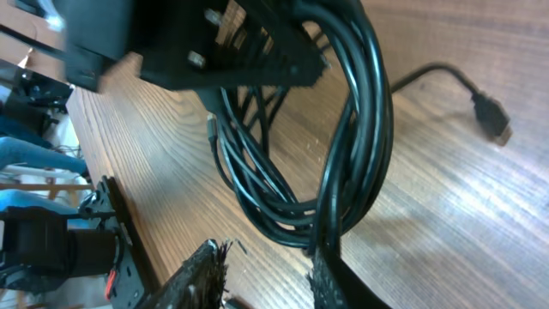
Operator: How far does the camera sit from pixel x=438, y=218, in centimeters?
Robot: approximately 21.7 cm
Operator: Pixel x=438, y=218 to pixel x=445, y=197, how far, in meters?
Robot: approximately 0.017 m
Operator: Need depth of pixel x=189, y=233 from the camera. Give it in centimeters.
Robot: approximately 36.7 cm
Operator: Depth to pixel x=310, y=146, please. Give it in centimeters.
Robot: approximately 29.7 cm
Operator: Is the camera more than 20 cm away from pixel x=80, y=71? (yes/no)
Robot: no
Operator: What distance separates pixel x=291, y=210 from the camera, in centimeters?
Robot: approximately 14.6 cm
